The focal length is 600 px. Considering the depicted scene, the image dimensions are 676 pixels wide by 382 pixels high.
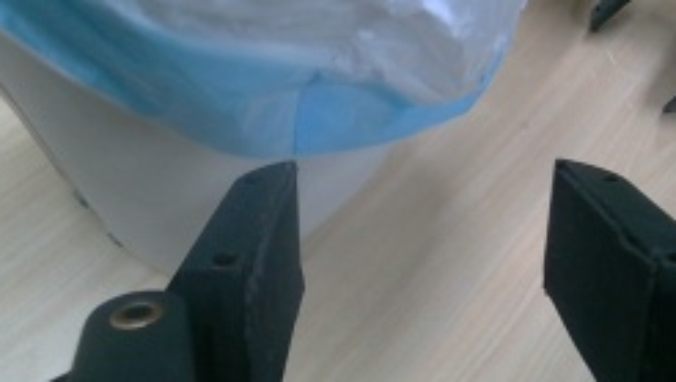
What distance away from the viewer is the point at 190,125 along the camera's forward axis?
133 mm

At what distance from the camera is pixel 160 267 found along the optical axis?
1.009ft

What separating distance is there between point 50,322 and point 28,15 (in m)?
0.234

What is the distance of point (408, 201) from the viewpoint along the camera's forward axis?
0.357m

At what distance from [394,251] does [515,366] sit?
91 millimetres

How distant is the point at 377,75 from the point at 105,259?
217mm

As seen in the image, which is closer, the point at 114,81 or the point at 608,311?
the point at 608,311

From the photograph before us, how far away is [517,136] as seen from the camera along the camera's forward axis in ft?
1.269

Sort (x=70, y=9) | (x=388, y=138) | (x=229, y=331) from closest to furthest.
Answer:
(x=229, y=331) → (x=70, y=9) → (x=388, y=138)

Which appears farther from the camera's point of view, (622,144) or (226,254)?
(622,144)

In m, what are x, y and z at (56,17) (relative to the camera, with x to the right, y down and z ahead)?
(-0.050, -0.031, 0.107)

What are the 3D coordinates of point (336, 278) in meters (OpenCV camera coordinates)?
(0.000, 0.048, 0.332)

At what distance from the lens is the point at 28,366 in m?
0.294

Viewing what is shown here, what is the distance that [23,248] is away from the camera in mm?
316

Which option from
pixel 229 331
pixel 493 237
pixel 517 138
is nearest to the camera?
pixel 229 331

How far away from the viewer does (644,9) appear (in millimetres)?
451

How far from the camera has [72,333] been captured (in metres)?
0.302

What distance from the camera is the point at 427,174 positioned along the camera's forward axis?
366 mm

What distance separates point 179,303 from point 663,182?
396 millimetres

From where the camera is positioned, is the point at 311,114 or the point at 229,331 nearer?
the point at 229,331

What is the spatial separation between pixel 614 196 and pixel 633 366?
0.025 metres

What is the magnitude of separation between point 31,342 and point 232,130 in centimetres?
22.1

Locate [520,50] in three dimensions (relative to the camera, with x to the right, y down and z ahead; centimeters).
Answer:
(13.1, -10.0, 41.6)
